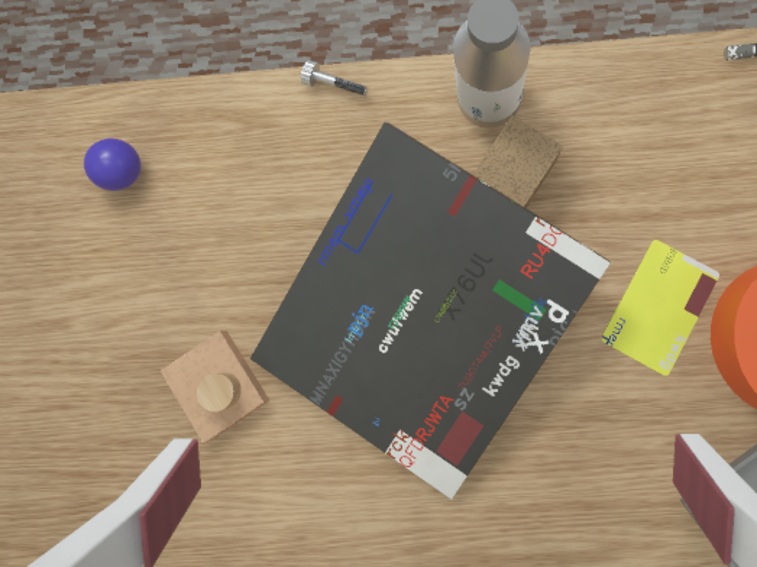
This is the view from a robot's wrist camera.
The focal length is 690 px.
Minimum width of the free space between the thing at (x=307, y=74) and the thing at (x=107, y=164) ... 13.6 centimetres
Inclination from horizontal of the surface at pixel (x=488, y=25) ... 0 degrees
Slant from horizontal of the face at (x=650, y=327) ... 0 degrees
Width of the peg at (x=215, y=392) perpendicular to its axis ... 2.6 centimetres
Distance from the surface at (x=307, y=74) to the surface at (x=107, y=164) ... 16.1 centimetres
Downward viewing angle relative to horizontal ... 81 degrees
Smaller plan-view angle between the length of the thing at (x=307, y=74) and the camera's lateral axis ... 20 degrees
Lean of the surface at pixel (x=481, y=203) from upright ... 74 degrees
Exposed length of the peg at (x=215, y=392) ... 1.6 centimetres
